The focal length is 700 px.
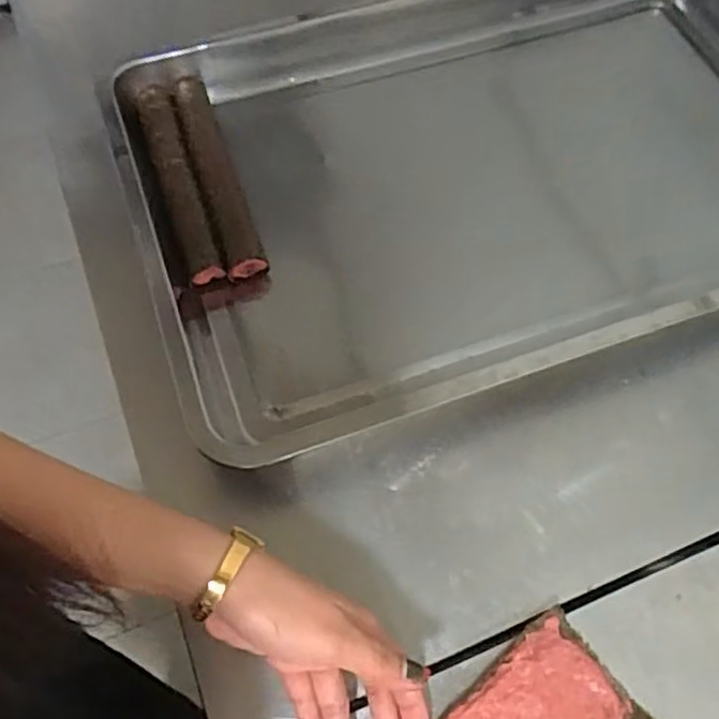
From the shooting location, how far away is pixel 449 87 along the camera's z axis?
662mm

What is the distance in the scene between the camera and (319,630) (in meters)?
0.328

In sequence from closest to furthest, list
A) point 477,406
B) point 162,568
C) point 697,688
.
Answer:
point 162,568
point 697,688
point 477,406

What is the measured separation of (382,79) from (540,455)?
37.8 centimetres

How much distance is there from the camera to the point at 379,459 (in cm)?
47.5

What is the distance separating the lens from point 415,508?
17.98 inches

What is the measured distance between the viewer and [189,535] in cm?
33.8

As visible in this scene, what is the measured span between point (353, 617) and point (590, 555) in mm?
179

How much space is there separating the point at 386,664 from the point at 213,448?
166 millimetres

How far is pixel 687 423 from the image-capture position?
0.494 meters

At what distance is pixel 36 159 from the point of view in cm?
173.5

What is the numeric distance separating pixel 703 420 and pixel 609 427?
0.068 metres

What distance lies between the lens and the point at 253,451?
1.399 feet

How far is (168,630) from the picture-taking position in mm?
1114

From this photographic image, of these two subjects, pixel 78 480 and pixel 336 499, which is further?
pixel 336 499

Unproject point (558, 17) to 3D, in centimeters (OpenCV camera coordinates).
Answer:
(18.7, -32.0, 65.6)

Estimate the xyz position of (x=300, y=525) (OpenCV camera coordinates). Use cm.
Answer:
(-3.8, 11.0, 46.2)

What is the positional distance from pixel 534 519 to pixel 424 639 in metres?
0.103

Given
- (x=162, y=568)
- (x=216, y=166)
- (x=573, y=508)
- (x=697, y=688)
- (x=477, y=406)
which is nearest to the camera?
(x=162, y=568)

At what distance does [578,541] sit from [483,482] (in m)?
0.070

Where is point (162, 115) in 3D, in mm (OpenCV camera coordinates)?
(-163, -202, 590)

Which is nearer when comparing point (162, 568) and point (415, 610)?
point (162, 568)

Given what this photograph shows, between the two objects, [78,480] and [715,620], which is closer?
[78,480]
